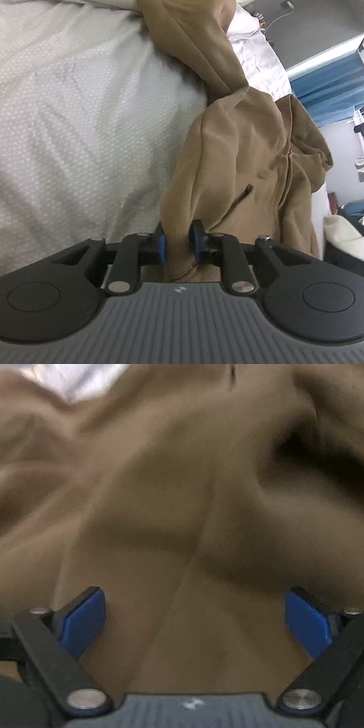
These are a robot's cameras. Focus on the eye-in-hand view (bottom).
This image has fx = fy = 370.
Q1. The surface at (61, 419) or the surface at (308, 684), farther from camera?
A1. the surface at (61, 419)

Q2. I'd like the distance from the camera to the surface at (52, 461). A rough figure will do.
A2. 0.43 m

Q3. Depth reading at the surface at (93, 451)? A rough figure will do.
A3. 0.44 m

Q4. How far is the surface at (115, 423) located from the surface at (52, 461)? A rough figure will do.
A4. 0.12 m

Q5. Camera distance of the surface at (96, 448)? A rough figure will do.
A5. 0.45 m

Q6. Give the depth of the surface at (335, 584) relative to the camera. A rough figure will do.
A6. 0.14 m

Q7. How far into the scene is the surface at (115, 423), counting from the camera? A rough figure will do.
A7. 0.50 m

